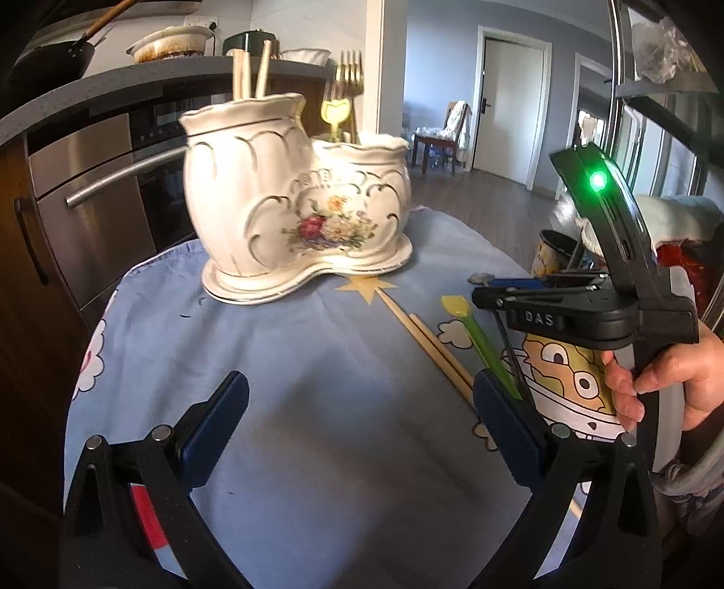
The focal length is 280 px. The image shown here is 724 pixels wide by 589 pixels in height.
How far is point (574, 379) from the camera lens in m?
0.16

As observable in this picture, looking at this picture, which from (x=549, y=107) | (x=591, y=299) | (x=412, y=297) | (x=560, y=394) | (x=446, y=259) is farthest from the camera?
(x=549, y=107)

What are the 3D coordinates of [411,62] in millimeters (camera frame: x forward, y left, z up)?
(2531, -660, 2938)

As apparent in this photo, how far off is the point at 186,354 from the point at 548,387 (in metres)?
0.25

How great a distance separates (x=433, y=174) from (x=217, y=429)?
3.09 metres

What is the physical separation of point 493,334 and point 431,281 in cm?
7.7

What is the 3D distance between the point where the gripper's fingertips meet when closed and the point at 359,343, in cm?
5.6

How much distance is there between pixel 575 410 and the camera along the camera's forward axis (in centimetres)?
13.7

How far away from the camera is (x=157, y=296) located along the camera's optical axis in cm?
20.0

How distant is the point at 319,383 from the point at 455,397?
82 millimetres

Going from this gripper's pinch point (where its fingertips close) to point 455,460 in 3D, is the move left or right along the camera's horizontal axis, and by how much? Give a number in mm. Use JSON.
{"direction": "right", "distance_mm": 51}

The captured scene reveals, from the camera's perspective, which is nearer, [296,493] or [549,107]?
[296,493]

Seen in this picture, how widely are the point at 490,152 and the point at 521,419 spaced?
12.684 ft

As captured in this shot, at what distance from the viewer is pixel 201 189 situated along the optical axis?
0.459ft

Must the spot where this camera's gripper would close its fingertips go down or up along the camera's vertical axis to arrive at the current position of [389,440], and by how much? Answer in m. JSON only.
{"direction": "down", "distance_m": 0.040}

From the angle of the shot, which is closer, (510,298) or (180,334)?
(510,298)

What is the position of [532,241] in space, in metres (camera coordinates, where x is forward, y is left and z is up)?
(1.600, -1.179, 0.376)

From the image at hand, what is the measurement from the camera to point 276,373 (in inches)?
6.40

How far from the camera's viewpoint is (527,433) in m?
0.06

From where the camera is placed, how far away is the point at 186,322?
18.4 centimetres

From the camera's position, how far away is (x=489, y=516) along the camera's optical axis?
93 millimetres

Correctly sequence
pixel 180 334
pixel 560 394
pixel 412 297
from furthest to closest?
pixel 412 297, pixel 180 334, pixel 560 394

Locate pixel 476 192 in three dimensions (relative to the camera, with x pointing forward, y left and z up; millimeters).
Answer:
(2373, -1133, 1000)

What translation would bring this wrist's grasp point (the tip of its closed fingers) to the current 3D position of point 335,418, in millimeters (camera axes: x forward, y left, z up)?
(11, 12, -31)

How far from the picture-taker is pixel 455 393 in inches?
6.13

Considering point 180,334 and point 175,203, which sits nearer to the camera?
point 180,334

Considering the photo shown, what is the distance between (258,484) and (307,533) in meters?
0.04
